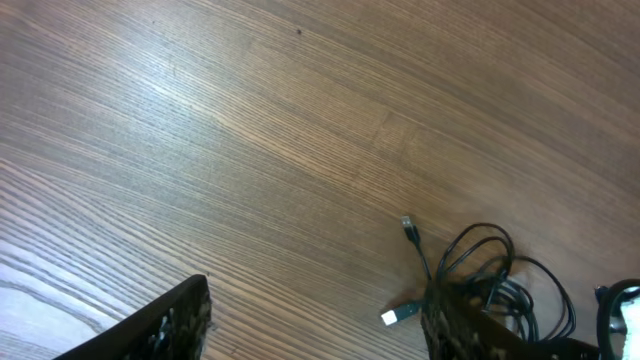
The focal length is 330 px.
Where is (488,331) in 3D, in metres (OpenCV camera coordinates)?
(0.034, 0.030, 0.064)

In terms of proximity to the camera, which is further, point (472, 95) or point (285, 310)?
point (472, 95)

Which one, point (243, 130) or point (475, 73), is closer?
point (243, 130)

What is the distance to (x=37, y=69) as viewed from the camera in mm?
317

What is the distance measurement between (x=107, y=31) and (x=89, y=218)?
19.0 cm

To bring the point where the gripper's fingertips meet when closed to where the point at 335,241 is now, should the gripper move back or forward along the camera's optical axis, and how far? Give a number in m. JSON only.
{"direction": "forward", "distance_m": 0.256}

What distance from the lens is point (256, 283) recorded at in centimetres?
34.2

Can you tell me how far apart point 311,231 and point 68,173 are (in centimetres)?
25.1

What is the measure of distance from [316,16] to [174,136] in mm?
198

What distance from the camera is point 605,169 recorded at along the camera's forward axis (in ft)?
1.28

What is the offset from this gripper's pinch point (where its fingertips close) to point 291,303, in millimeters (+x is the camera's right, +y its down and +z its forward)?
(-30, 97, 251)

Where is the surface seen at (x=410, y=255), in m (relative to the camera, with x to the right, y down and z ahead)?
(0.100, 0.083, 0.362)

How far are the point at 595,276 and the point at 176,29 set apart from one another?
55.8cm

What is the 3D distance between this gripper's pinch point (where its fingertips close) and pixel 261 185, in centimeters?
25.6

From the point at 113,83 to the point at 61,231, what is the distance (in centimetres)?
15.7

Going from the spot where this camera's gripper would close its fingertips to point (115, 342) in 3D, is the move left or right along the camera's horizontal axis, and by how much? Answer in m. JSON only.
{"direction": "left", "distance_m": 0.036}

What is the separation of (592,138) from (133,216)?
0.53 m

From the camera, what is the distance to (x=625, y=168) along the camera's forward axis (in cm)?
39.5

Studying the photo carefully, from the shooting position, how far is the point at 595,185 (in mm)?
390

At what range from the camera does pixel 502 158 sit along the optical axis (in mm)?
375

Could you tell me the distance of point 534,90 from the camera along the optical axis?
0.38 m

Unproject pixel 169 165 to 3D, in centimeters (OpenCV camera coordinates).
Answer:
(-15.5, -1.6, 33.1)

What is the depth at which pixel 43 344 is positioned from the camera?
31.8 cm

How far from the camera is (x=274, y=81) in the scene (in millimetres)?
344
